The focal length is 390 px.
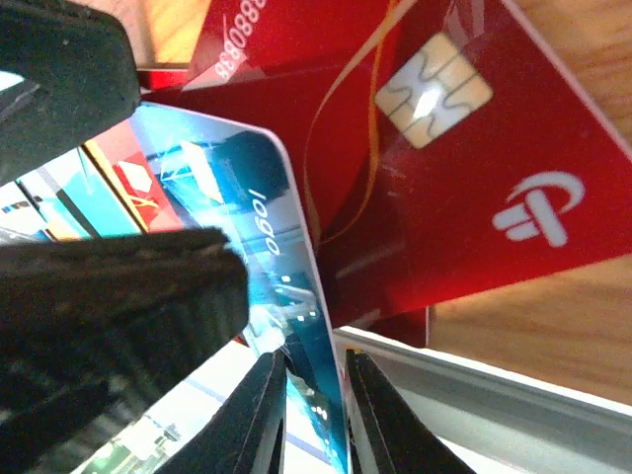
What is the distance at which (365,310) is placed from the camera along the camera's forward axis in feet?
0.252

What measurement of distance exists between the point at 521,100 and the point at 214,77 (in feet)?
0.139

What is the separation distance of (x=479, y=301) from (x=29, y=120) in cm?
8.0

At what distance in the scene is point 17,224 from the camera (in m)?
0.226

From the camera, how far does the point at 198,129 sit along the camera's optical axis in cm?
6.3

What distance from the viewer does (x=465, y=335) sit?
6.8cm

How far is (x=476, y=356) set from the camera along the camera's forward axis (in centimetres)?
7.0

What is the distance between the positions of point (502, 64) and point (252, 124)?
36mm

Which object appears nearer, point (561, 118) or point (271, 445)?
point (561, 118)

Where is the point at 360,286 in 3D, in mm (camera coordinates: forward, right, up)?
(72, 9, -10)

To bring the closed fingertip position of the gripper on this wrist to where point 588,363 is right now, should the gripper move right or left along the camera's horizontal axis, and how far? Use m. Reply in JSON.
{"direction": "right", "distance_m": 0.040}

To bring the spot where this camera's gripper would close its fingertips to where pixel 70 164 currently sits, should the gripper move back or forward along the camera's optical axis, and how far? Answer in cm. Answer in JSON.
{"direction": "forward", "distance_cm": 2.1}

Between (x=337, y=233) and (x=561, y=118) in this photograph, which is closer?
(x=561, y=118)

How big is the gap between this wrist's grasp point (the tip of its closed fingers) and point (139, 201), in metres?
0.064

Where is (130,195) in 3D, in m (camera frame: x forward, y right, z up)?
(0.105, -0.049, 0.011)

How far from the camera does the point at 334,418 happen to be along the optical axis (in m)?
0.090

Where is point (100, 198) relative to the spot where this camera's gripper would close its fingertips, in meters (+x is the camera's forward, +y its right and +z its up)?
(0.027, -0.068, 0.045)

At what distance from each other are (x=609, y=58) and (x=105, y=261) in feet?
0.148

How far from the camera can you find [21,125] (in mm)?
64

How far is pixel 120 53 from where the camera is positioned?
63mm

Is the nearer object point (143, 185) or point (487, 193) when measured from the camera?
point (487, 193)

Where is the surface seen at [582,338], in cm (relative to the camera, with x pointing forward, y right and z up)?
(5.4, 3.8, -1.5)

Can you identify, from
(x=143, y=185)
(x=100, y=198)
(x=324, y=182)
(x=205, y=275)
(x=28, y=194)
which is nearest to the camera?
(x=205, y=275)

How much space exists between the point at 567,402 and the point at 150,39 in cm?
11.4

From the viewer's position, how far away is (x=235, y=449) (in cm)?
5.4

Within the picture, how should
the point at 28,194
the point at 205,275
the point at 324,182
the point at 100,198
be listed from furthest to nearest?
the point at 28,194
the point at 100,198
the point at 324,182
the point at 205,275

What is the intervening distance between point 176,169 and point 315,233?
0.103ft
